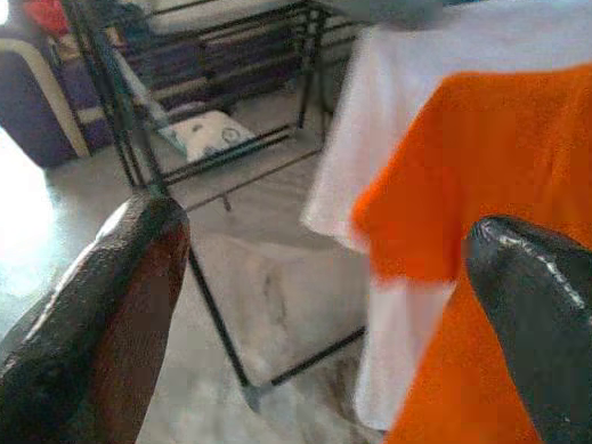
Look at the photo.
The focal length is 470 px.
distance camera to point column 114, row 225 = 3.2 in
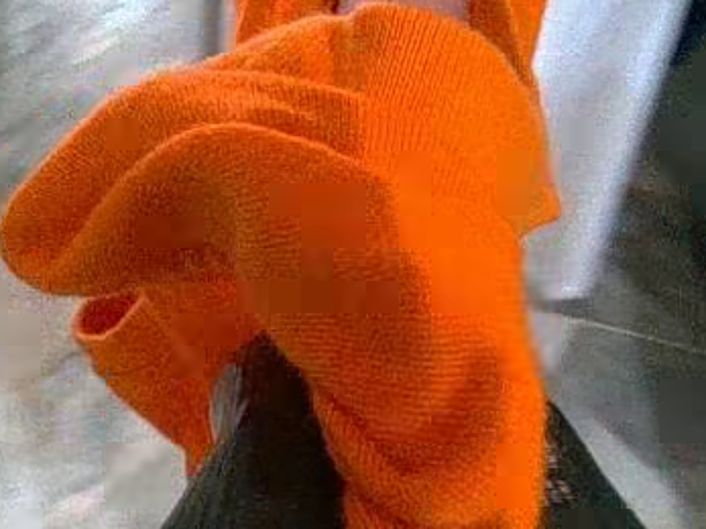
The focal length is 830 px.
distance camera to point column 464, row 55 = 3.0 in
